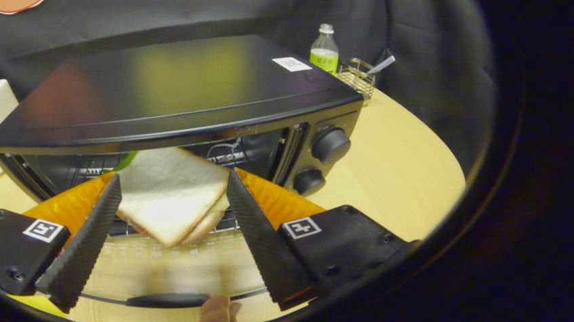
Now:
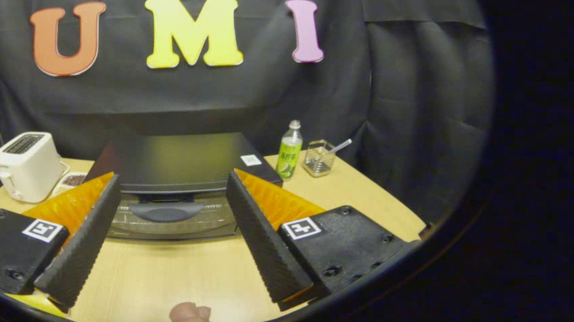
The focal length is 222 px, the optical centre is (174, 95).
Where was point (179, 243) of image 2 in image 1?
hidden
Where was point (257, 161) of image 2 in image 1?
[302, 64]
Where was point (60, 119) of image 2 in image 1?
[27, 62]
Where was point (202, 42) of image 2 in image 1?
out of view
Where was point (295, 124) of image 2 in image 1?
[327, 28]
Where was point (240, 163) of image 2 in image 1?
[273, 68]
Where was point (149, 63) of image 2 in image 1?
out of view
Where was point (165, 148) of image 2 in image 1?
[144, 58]
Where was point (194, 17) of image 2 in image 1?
out of view
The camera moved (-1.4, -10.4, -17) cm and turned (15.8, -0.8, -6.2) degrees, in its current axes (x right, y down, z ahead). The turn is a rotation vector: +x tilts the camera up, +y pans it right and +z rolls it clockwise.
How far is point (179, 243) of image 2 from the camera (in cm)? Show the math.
Same point in image 1: hidden, so can't triangulate
Depth ≈ 35.1 cm
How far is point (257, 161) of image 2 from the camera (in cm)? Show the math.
Same point in image 1: (302, 64)
Lens distortion: too large to triangulate
Depth ≈ 36.3 cm
